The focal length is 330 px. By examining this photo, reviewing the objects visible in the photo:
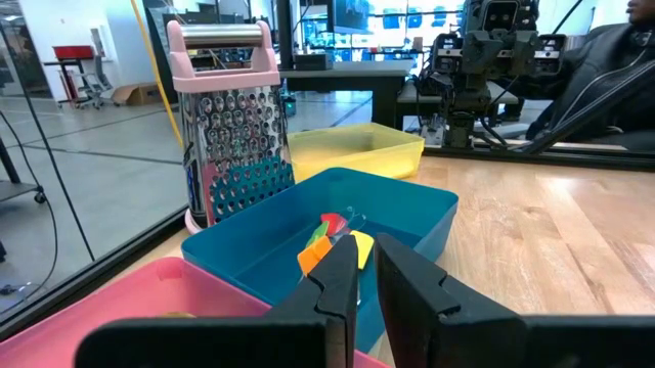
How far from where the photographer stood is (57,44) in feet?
13.49

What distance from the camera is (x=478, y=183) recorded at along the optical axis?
0.57 m

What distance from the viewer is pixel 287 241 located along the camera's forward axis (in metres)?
0.42

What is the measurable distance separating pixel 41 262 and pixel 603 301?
2.23m

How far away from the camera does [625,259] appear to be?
36.6 cm

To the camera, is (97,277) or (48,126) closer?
(97,277)

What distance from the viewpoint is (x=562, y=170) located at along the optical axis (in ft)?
2.02

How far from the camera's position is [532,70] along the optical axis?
483 millimetres

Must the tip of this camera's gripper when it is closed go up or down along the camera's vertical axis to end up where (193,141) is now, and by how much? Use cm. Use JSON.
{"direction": "up", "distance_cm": 7.0}

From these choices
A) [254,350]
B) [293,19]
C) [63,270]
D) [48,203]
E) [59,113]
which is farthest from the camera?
[59,113]

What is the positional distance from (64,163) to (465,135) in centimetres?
360.8

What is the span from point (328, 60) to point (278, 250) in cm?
87.0

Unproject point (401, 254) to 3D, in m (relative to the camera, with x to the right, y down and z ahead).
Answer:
(0.019, 0.018, 0.088)

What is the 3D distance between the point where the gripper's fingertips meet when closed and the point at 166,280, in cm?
24.0

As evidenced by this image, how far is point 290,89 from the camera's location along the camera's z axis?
1.14m

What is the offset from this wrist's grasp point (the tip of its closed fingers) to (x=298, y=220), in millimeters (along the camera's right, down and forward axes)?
(-53, 25, 336)

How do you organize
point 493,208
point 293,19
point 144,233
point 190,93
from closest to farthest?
point 190,93 → point 144,233 → point 493,208 → point 293,19

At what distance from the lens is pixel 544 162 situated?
0.65 m

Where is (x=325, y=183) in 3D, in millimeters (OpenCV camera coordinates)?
(-6, -6, 478)

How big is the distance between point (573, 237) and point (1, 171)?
3.28m

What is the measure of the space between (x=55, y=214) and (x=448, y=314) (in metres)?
2.77

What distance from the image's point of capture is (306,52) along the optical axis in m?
1.14

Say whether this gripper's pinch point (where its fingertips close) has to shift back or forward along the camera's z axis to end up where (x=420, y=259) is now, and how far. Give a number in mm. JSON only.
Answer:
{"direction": "back", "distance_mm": 26}

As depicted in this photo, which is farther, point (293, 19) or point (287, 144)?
point (293, 19)

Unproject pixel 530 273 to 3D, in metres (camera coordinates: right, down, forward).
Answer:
(0.214, 0.092, 0.351)

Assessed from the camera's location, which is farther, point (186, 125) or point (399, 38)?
point (399, 38)

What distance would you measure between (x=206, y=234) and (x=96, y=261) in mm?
149
